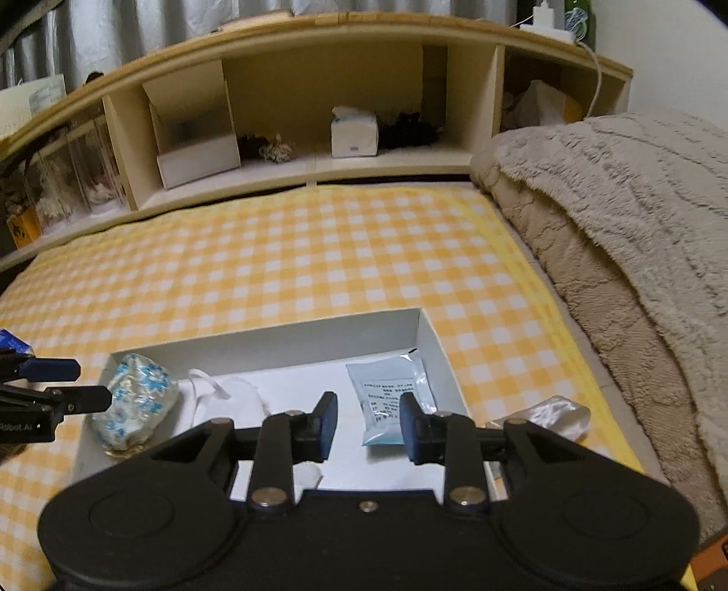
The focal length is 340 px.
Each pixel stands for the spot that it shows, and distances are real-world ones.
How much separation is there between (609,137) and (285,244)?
43.4cm

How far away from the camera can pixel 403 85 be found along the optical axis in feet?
2.150

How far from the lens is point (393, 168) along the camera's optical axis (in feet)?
1.874

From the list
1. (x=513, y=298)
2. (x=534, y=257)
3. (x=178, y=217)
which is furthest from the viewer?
(x=178, y=217)

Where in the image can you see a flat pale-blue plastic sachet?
(391,400)

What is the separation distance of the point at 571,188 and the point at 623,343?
180mm

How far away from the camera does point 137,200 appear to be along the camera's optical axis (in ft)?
1.666

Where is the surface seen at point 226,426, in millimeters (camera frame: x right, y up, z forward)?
(-43, -33, 91)

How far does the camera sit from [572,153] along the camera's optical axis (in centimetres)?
31.4

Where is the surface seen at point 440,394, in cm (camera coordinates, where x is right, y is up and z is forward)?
(5.6, -6.4, 26.1)

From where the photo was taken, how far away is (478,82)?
510 millimetres

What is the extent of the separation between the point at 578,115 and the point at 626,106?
129 millimetres

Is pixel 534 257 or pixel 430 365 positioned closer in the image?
pixel 430 365

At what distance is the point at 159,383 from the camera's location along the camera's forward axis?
0.815 feet

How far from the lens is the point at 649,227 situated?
23.4cm

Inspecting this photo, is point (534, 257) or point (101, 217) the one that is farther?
point (101, 217)

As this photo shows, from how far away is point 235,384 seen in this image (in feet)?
0.868

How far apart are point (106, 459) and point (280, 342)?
0.207m
